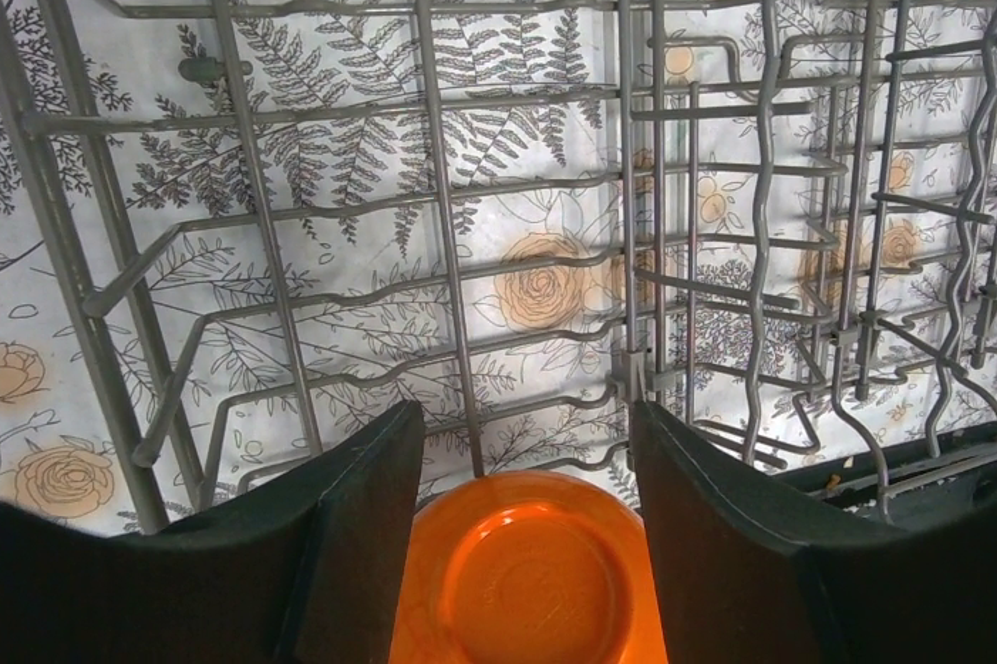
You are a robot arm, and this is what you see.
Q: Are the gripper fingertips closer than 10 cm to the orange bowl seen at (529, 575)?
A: Yes.
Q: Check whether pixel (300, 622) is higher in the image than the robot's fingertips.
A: No.
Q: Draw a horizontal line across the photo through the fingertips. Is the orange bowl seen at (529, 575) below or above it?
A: Below.
